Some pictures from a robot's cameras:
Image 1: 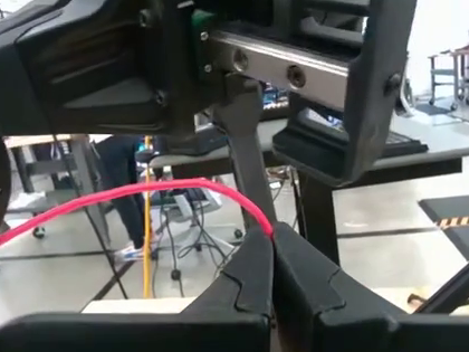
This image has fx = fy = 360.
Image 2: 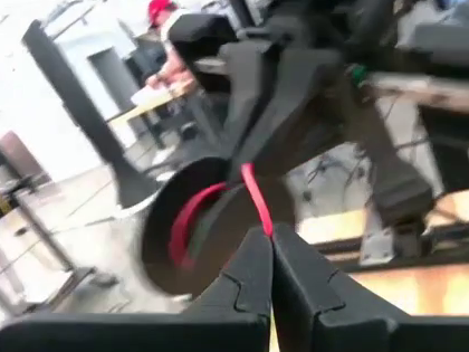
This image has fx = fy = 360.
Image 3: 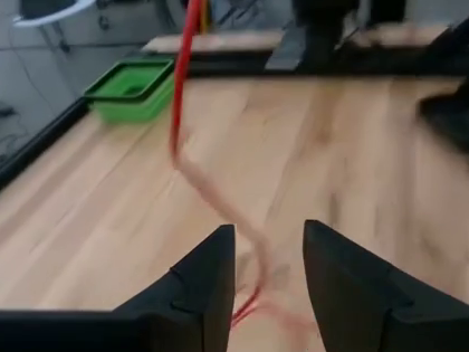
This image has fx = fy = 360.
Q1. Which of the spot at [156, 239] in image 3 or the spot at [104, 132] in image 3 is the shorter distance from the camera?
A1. The spot at [156, 239] in image 3.

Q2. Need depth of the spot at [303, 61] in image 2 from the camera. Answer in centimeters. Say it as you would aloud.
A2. Sixteen centimetres.

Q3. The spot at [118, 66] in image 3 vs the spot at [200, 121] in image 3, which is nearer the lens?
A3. The spot at [200, 121] in image 3.

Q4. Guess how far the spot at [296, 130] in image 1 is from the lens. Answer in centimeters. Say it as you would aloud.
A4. Eleven centimetres.

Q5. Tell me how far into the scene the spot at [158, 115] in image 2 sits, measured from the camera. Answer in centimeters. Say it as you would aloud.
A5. Three hundred seventy-two centimetres.

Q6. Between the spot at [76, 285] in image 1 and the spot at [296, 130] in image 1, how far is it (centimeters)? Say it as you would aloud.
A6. Two hundred fifty-five centimetres.

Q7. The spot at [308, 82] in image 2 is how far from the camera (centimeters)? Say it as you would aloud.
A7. Sixteen centimetres.

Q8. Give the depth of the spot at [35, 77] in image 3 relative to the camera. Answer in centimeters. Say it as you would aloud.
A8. Two hundred eighty centimetres.

